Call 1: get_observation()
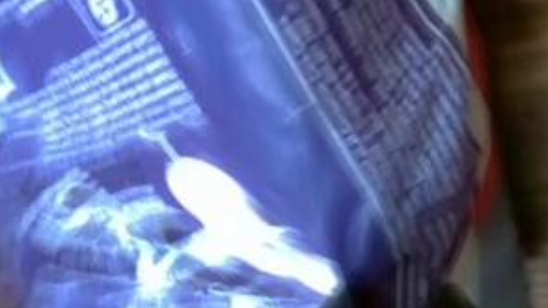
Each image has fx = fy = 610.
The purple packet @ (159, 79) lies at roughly 9.3 cm from the camera.
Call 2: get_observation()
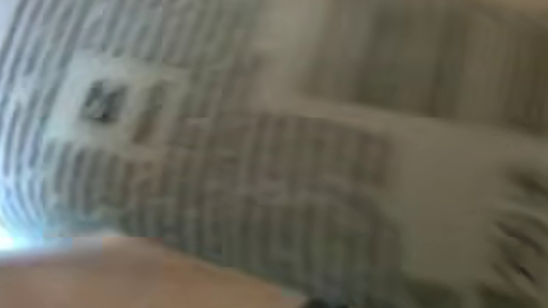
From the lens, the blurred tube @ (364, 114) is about 7.5 cm away.
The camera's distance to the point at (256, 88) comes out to 8.1 cm.
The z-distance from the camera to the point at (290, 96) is 7.9 cm.
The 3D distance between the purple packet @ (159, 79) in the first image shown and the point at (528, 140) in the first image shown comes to 7.5 cm.
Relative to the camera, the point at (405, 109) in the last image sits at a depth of 7.3 cm.
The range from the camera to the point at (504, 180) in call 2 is 6.9 cm.
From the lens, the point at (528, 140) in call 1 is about 12.0 cm away.
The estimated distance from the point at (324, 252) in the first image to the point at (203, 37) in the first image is 3.5 cm.
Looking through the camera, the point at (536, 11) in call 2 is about 6.8 cm away.
